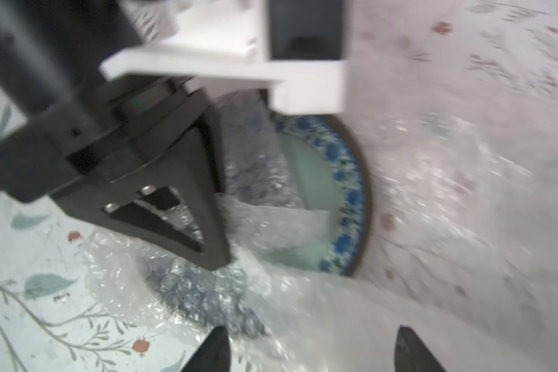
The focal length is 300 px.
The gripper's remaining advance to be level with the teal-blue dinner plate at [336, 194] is 12.4 cm.
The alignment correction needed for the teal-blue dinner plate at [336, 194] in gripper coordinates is 1.5 cm right and 2.1 cm down.
